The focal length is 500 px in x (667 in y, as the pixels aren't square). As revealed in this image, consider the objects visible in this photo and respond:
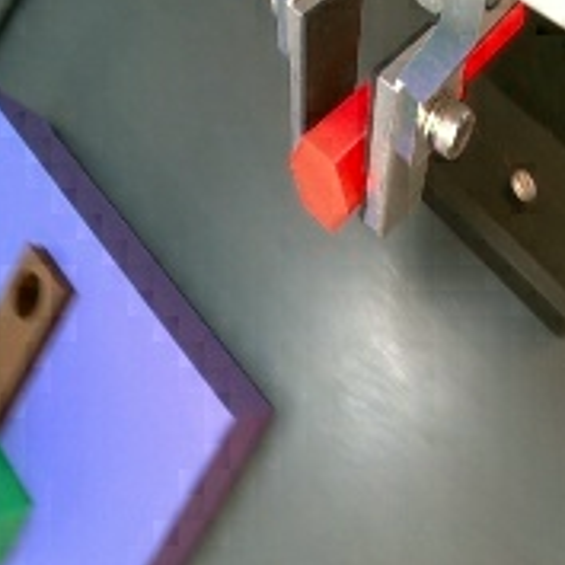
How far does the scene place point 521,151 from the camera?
240 mm

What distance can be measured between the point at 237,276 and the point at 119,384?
0.080 m

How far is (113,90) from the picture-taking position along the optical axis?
0.344 m

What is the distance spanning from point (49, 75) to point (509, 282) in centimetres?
32.5

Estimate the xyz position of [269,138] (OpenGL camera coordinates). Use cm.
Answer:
(-0.7, 6.4, -29.9)

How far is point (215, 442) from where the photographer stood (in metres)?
0.234

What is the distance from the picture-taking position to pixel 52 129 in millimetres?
359

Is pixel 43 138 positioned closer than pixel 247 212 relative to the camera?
No

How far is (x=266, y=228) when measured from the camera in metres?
0.294

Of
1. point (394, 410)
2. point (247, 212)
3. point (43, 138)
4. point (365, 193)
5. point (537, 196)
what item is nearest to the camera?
point (365, 193)

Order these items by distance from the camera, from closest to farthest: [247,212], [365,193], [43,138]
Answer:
[365,193] < [247,212] < [43,138]

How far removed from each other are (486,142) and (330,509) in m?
0.166

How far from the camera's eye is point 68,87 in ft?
1.174

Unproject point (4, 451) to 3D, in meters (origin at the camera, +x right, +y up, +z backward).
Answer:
(-0.147, -0.067, -0.277)

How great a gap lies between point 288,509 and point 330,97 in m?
0.184

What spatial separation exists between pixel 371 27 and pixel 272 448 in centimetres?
18.8

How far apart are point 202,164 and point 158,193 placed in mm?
33

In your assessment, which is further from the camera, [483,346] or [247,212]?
[247,212]

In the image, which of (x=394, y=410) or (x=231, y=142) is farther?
(x=231, y=142)

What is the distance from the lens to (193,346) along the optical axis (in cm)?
26.0

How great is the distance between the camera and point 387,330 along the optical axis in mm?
264

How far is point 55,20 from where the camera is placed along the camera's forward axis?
1.208 ft

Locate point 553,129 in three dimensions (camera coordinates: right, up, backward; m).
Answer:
(0.134, 0.057, -0.235)
